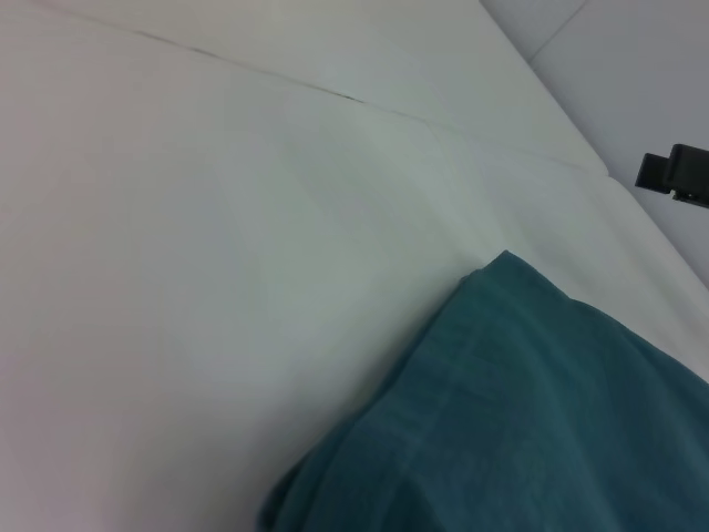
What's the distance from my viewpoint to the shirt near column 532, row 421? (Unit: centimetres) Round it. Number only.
33
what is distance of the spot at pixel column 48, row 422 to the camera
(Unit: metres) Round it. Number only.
0.18
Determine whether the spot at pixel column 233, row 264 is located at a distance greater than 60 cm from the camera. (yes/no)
No.
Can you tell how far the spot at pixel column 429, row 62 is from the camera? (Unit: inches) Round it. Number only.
24
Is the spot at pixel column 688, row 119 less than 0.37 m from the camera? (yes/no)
No.
